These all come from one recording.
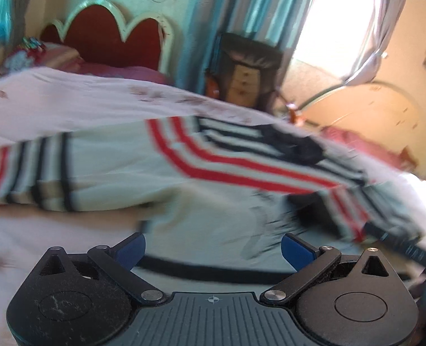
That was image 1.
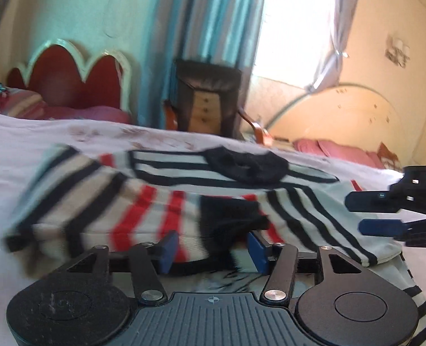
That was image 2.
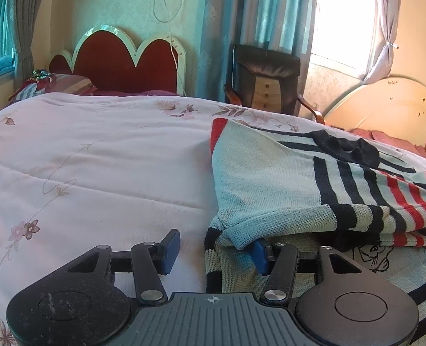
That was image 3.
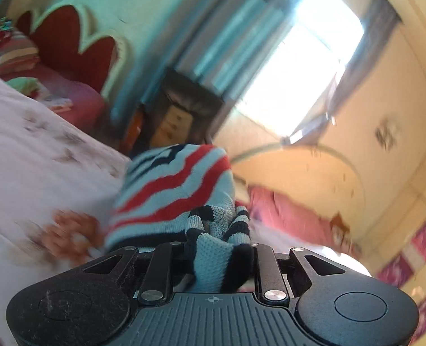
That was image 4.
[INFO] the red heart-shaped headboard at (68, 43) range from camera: 42.3 inches
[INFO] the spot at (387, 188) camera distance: 74.3 inches
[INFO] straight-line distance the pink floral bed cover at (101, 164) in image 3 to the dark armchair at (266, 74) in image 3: 47.9 inches
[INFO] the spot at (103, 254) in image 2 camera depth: 3.2 inches
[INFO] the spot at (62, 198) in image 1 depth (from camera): 7.1 inches
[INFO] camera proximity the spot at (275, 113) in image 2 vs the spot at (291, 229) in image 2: The spot at (291, 229) in image 2
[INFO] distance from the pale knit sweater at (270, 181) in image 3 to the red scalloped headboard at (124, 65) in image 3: 64.3 inches
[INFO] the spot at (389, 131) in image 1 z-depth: 58.1 inches
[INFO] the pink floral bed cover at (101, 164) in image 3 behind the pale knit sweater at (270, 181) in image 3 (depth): 1.2 inches
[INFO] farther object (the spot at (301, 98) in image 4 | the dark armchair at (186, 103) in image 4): The spot at (301, 98) in image 4
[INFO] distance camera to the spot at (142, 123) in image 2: 57.9 inches
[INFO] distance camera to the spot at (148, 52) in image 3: 52.2 inches
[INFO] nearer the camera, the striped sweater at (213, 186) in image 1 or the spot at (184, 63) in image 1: The striped sweater at (213, 186) in image 1
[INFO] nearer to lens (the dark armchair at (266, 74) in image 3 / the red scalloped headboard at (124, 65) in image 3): The dark armchair
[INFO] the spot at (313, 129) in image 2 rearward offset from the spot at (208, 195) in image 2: 55.0 inches
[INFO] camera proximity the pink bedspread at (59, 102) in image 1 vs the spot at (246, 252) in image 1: The spot at (246, 252) in image 1
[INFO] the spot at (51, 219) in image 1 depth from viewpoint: 6.5 inches
